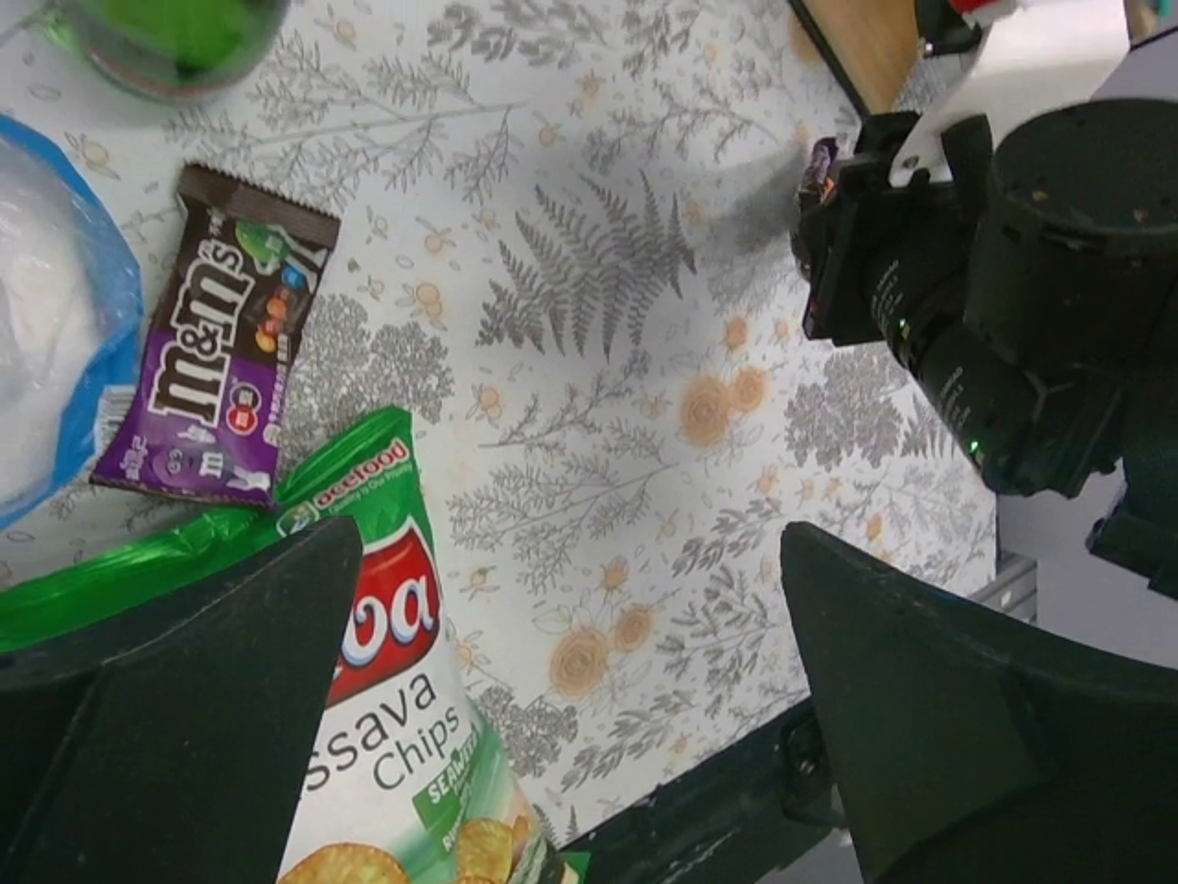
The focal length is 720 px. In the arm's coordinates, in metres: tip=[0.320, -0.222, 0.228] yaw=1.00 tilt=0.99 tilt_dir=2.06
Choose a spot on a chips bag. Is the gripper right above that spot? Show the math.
Chips bag: pixel (415, 800)
Spot straight below the gripper: (307, 470)
Error right in the image ≈ 0.021 m
Error up in the image ≈ -0.121 m
Image right, in the arm's axes = (cos(yaw), sin(yaw)) = (cos(1.00), sin(1.00)) = (0.540, 0.841)
Image up, in the arm's axes = (-sin(yaw), cos(yaw)) = (-0.841, 0.540)
Move = error right × image right + error up × image up = 0.021 × (0.540, 0.841) + (-0.121) × (-0.841, 0.540) = (0.113, -0.048) m
Target = tip + move = (0.320, -0.222) + (0.113, -0.048) = (0.433, -0.270) m
Distance to move = √(0.113² + (-0.048)²) = 0.123 m
Lined up (within 0.02 m)? 0.123 ≥ 0.02, so no
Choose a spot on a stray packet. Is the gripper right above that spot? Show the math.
Stray packet: pixel (197, 437)
Spot straight below the gripper: (307, 470)
Error right in the image ≈ -0.042 m
Error up in the image ≈ 0.015 m
Image right, in the arm's axes = (cos(yaw), sin(yaw)) = (cos(1.00), sin(1.00)) = (0.540, 0.841)
Image up, in the arm's axes = (-sin(yaw), cos(yaw)) = (-0.841, 0.540)
Move = error right × image right + error up × image up = -0.042 × (0.540, 0.841) + 0.015 × (-0.841, 0.540) = (-0.035, -0.027) m
Target = tip + move = (0.320, -0.222) + (-0.035, -0.027) = (0.285, -0.249) m
Distance to move = √((-0.035)² + (-0.027)²) = 0.044 m
Lined up (within 0.02 m)? 0.044 ≥ 0.02, so no
